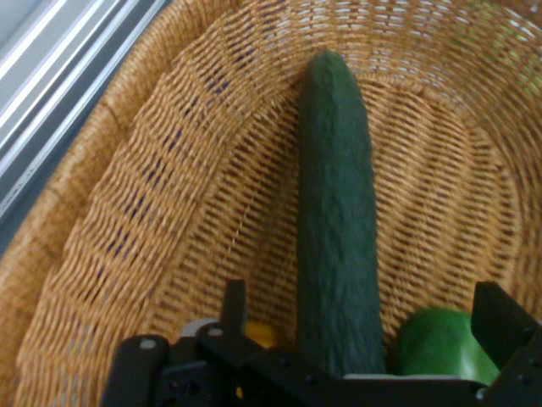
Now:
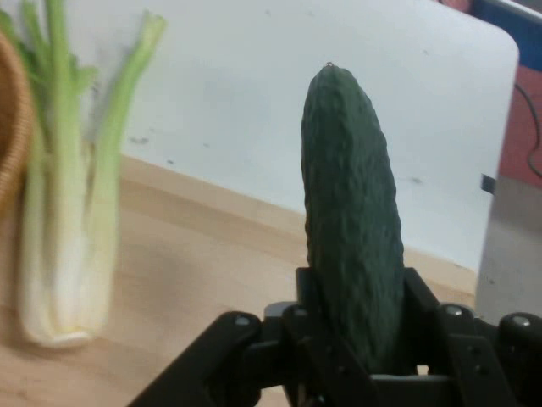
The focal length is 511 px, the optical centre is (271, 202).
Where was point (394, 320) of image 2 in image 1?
moved
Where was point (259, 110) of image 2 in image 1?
out of view
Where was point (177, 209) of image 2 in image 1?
out of view
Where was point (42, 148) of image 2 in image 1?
out of view
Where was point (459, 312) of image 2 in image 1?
on the gripper
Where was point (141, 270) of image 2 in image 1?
out of view
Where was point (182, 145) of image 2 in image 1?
out of view
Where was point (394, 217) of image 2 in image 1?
moved
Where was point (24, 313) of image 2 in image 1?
out of view
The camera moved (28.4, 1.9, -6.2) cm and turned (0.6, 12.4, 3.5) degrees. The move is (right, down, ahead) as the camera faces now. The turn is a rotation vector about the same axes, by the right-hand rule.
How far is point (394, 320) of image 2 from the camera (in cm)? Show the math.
Same point in image 1: it moved, so can't triangulate
Depth ≈ 14.7 cm
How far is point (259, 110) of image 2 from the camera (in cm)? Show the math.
Same point in image 1: out of view, so can't triangulate
Depth ≈ 46.2 cm
